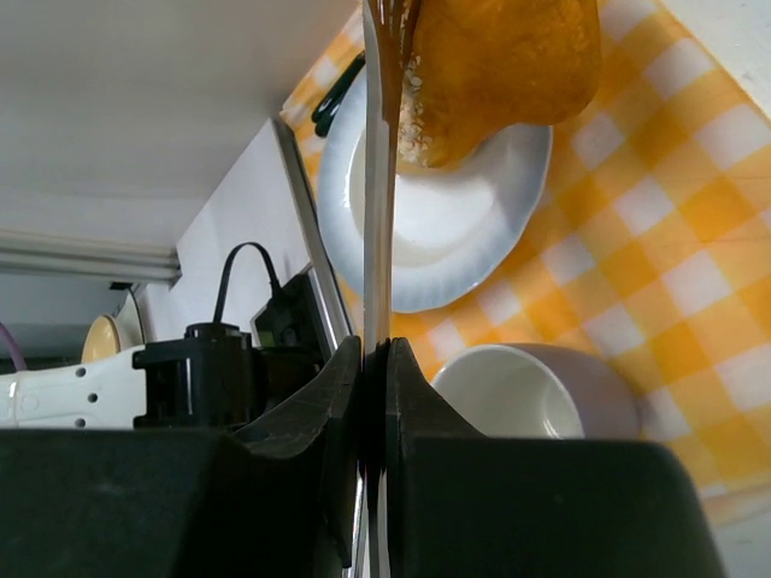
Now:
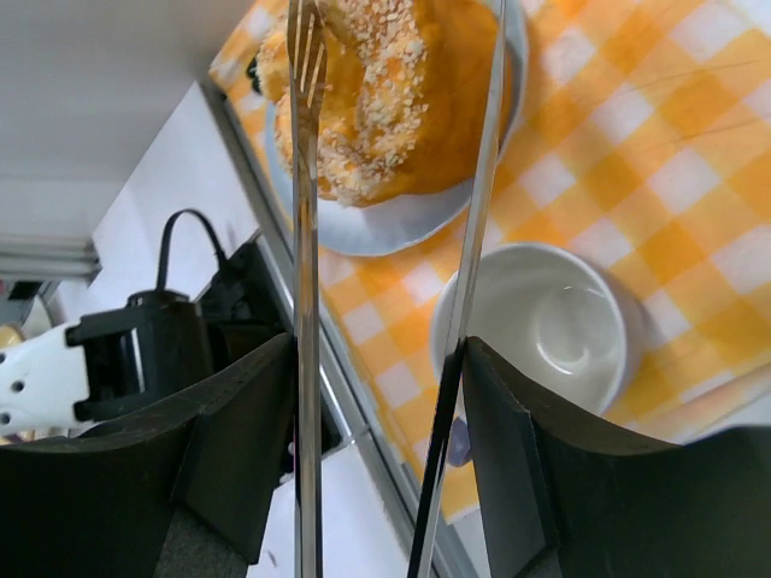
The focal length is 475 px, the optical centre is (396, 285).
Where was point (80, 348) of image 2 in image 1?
[142, 371]
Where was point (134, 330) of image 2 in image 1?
[188, 359]
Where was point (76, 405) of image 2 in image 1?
[136, 418]
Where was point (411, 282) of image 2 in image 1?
[435, 336]
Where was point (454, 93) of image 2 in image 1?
moved
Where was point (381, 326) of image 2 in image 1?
hidden
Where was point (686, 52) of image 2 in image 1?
[709, 156]
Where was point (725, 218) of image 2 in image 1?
[733, 330]
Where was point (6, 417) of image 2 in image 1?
[82, 422]
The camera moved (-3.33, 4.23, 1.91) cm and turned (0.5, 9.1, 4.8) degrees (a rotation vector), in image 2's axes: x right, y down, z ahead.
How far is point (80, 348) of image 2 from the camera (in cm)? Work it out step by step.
In image 1: (142, 371)
Lens distortion: small
Corrected for the turn = (142, 371) rotated by (-0.5, -9.1, -4.8) degrees = (44, 411)
Parallax in y = 411 - 348 = 63 px
Pixels from centre = 411 - 285 = 126 px
Depth = (focal length × move down - pixels from centre × move ahead) / parallax = (475 × 4.23 - 126 × 1.91) / 63 = (2009.25 - 240.66) / 63 = 1768.59 / 63 = 28.1 cm
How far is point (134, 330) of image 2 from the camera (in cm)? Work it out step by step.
In image 1: (188, 359)
Lens distortion: small
Corrected for the turn = (188, 359) rotated by (-0.5, -9.1, -4.8) degrees = (98, 392)
Parallax in y = 392 - 330 = 62 px
Pixels from centre = 392 - 285 = 107 px
Depth = (focal length × move down - pixels from centre × move ahead) / parallax = (475 × 4.23 - 107 × 1.91) / 62 = (2009.25 - 204.37) / 62 = 1804.88 / 62 = 29.1 cm
